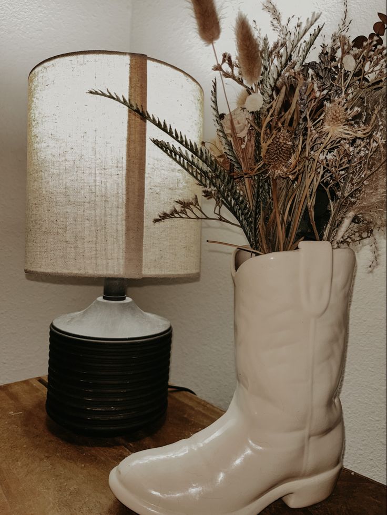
Judging true size rather than image size, which is larger, the boot heel or the table lamp?

The table lamp.

Judging true size rather than image size, which is larger, the boot shaft or the boot pull strap?

The boot shaft.

What depth does the camera see the table lamp at? (in cm)

57.6 centimeters.

how far apart the table lamp seen at x=109, y=229 and the boot heel seen at x=312, y=490
(in cm)

30.4 centimeters.

Looking at the picture, what's the actual width of the table lamp? (in cm)

17.5 centimeters.

Is the breadth of the boot pull strap smaller than 6 centimeters? True or false?

True.

